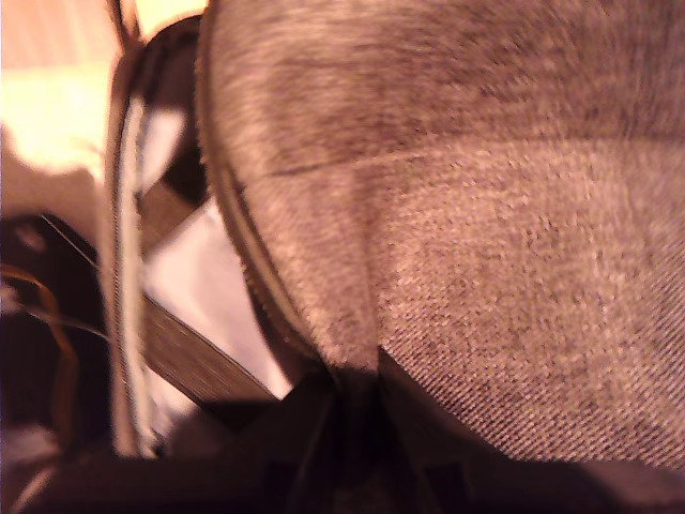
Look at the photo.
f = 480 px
[request] Guess how far the surface at 650,457 is from the lens.
[reply] Around 12.1 cm.
[request] Which has more distance from the camera: the surface at 287,413 or the surface at 468,496?
[reply] The surface at 287,413.
[request] What's the depth of the surface at 376,381 in this frame?
[reply] Around 10.7 cm.
[request] The surface at 467,439 and the surface at 374,378: which one is nearer to the camera?
[reply] The surface at 467,439.
[request] What's the camera's distance to the surface at 346,382?
[reply] Around 10.3 cm.
